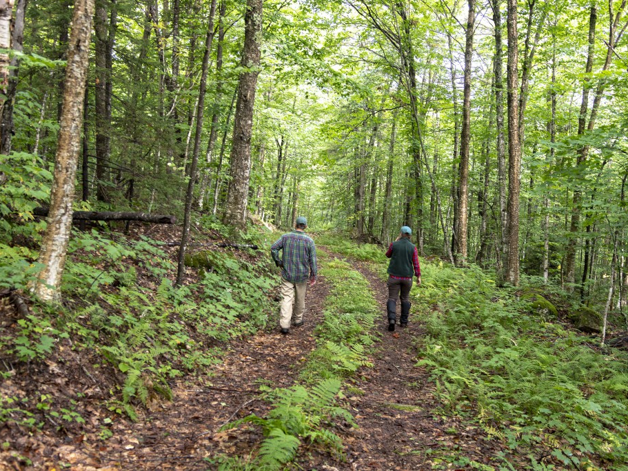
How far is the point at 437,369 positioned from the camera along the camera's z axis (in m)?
6.14

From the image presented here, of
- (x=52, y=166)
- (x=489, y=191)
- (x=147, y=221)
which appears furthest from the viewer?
(x=489, y=191)

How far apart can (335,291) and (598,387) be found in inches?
275

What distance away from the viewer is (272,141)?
27.7 meters

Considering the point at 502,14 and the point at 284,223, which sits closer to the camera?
the point at 502,14

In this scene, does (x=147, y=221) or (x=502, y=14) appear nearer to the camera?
(x=147, y=221)

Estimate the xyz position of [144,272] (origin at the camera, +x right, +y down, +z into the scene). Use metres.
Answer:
(-3.39, 0.74, 7.58)

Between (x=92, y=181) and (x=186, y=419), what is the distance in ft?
20.9

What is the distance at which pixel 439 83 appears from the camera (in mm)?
22035

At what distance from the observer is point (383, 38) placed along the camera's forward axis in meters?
19.5

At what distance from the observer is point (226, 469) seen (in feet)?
10.5

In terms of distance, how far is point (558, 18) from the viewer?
685 inches

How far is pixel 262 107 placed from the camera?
879 inches

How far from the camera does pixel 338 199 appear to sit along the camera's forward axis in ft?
106

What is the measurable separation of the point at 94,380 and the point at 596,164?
8.95m

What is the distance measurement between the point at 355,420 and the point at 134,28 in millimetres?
17714

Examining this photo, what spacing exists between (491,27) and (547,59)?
3.62 m

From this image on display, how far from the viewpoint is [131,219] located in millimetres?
7749

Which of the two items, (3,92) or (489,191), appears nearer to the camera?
(3,92)

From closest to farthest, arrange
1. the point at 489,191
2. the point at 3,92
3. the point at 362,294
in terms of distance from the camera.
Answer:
the point at 3,92
the point at 362,294
the point at 489,191

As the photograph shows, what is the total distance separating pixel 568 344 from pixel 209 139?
1312cm

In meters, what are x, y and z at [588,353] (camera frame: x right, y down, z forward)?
(5.22, 2.24, 7.11)

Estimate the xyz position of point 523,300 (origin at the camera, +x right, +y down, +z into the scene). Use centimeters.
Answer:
(589, 182, 1052)
